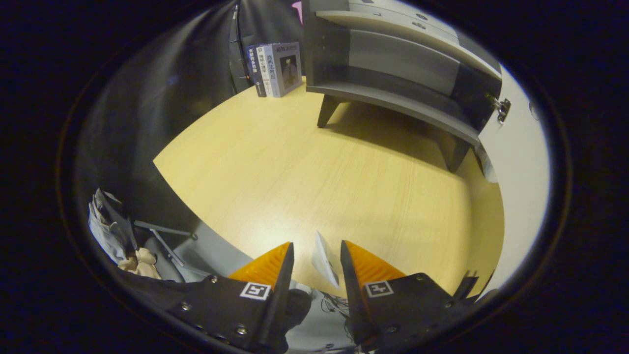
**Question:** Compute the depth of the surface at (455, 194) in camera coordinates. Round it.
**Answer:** 10 in.

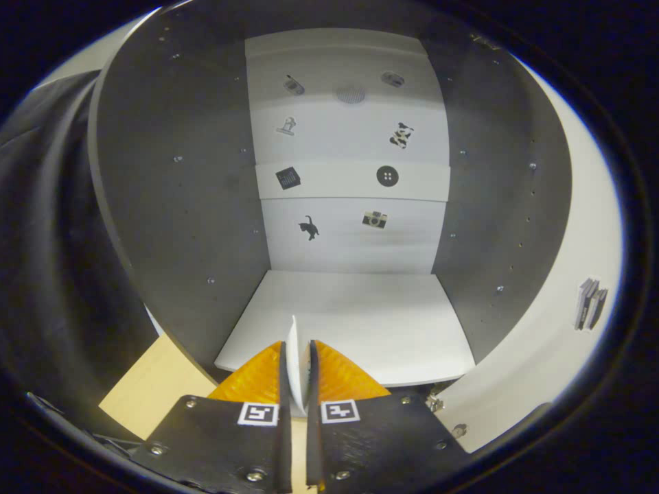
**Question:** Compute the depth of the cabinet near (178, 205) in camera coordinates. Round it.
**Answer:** 7 in.

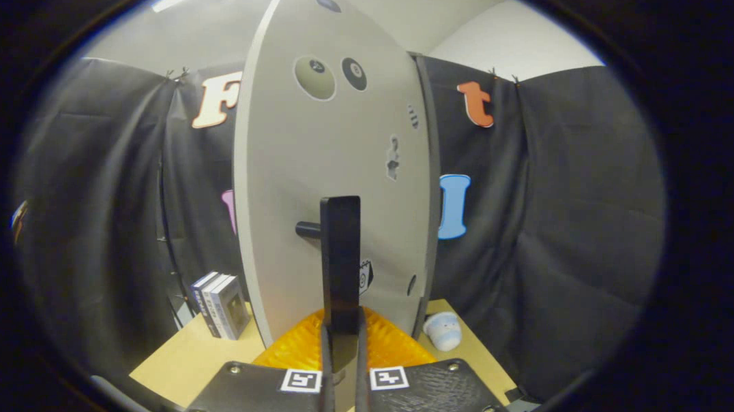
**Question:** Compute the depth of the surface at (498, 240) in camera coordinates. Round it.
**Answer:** 38 in.

